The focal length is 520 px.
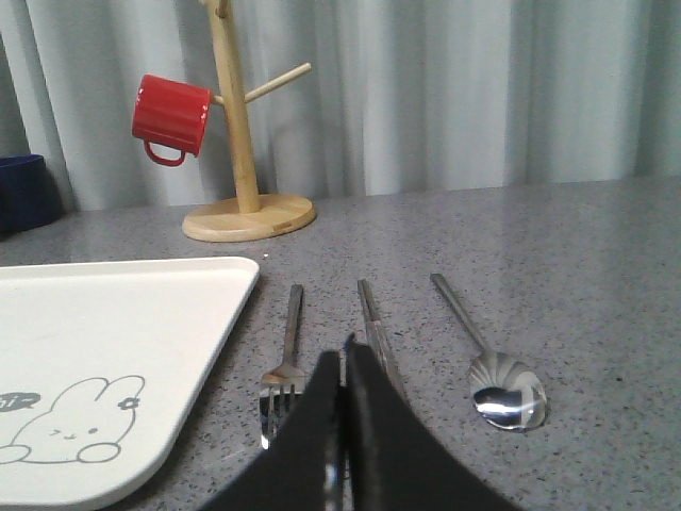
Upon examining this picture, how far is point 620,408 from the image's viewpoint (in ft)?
0.854

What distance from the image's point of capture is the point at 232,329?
36.4 centimetres

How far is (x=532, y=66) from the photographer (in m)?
0.623

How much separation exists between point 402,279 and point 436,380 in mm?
138

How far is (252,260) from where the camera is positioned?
0.442 m

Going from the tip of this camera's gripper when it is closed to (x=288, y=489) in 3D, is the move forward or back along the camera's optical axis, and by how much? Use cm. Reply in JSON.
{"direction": "back", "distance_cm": 5.1}

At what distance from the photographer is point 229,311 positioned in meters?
0.387

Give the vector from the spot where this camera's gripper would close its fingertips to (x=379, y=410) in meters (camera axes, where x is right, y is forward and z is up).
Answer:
(0.004, -0.031, 0.005)

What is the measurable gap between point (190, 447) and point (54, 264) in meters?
0.299

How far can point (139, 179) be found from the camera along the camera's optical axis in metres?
0.705

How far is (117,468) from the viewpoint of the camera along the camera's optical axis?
9.58 inches

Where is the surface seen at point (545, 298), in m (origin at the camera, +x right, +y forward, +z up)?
(0.147, 0.373, -0.039)

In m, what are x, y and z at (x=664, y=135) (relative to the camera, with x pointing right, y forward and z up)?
(0.396, 0.640, 0.130)

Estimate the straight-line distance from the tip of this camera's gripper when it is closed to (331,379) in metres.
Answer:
0.021

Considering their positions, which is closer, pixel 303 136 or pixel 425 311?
pixel 425 311

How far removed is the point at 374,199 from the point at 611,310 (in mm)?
338

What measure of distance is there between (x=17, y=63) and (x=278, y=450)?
2.392ft

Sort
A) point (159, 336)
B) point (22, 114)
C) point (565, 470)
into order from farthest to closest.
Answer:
1. point (22, 114)
2. point (159, 336)
3. point (565, 470)

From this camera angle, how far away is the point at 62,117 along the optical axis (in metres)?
0.662

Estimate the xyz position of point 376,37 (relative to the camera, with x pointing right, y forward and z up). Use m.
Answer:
(0.044, 0.593, 0.231)

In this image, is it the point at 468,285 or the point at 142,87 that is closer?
the point at 468,285

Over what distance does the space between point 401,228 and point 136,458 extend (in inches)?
13.84

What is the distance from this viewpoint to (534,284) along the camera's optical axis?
1.299 feet

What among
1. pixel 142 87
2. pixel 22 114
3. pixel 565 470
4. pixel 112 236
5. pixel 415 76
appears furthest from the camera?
pixel 22 114

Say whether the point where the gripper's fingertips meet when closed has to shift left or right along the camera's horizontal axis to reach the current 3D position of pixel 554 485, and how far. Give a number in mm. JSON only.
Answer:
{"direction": "right", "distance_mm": 87}

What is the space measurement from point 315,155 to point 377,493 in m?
0.618

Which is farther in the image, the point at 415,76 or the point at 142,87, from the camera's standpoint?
the point at 415,76
